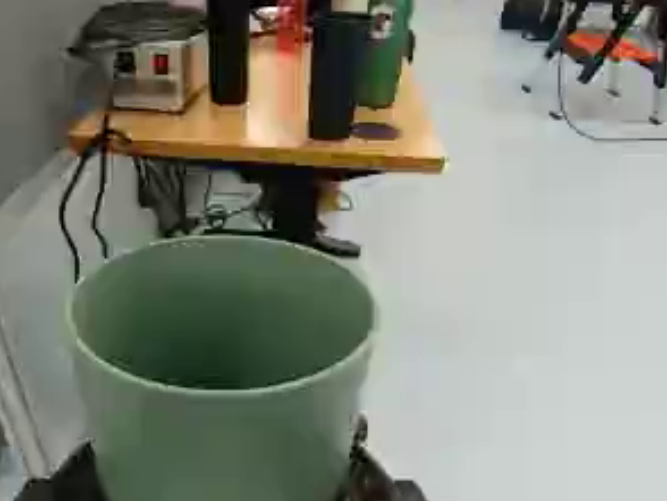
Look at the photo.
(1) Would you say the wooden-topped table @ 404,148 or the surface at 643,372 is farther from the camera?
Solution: surface at 643,372
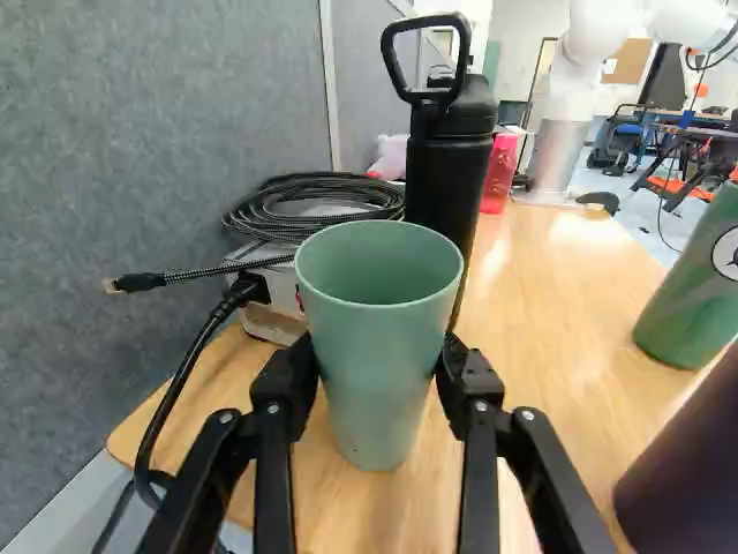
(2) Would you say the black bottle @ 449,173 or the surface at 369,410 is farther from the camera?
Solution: black bottle @ 449,173
